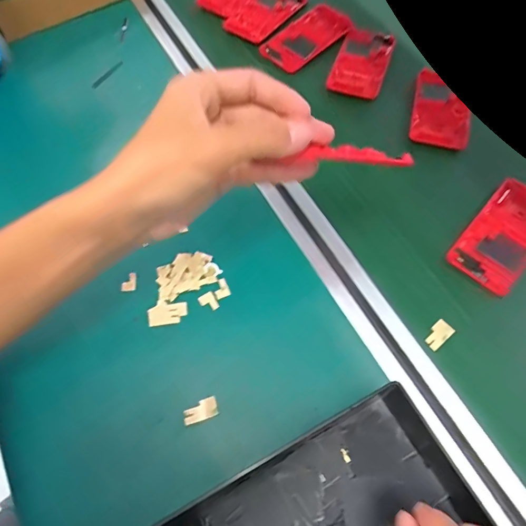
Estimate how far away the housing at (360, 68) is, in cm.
52.2
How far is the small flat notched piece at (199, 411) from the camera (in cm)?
33.9
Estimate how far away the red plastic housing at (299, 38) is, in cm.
54.3
